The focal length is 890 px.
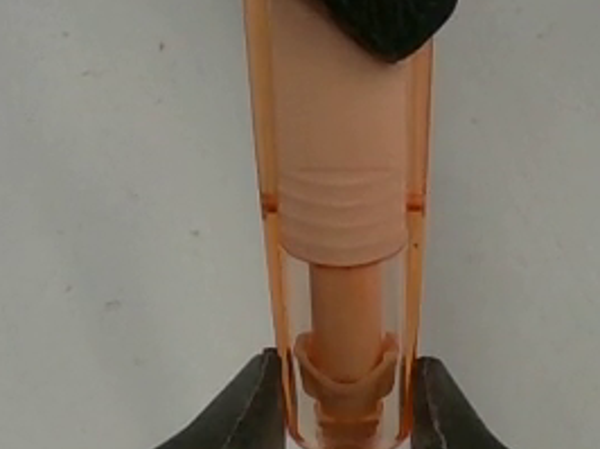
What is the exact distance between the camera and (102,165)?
1.274ft

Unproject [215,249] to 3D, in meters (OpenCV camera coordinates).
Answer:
(-0.035, 0.011, 0.374)

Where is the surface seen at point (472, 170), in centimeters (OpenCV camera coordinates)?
(7.8, -2.4, 39.7)

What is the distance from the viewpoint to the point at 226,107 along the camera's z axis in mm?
405

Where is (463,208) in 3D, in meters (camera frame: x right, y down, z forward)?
(0.073, -0.007, 0.389)

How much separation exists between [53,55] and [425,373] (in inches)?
12.67

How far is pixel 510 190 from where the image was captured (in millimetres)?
394

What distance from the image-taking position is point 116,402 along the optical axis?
345mm

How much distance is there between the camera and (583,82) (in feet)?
1.384

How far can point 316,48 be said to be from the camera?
12.2cm

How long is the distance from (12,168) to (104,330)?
84mm

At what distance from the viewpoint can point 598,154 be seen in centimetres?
40.5

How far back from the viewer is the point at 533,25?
435 millimetres

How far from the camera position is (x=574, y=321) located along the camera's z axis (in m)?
0.369

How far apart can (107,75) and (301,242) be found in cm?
29.8
